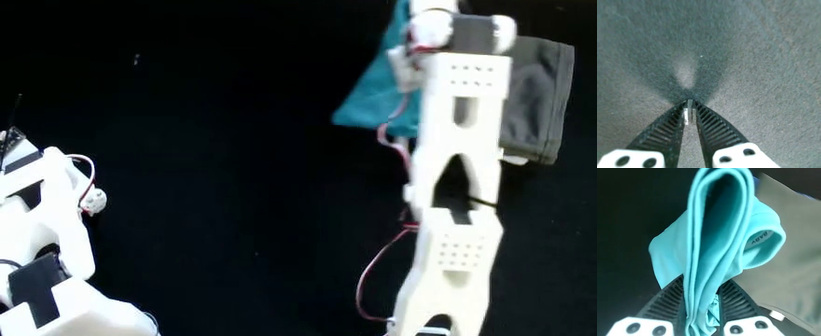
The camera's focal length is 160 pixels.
The dark cloth-covered table @ (754, 52) lies at roughly 12.9 centimeters from the camera.
The distance from the camera to the surface at (653, 137) is 8.7 centimeters.
Measured from the camera, the surface at (651, 24) is 12.0 centimeters away.
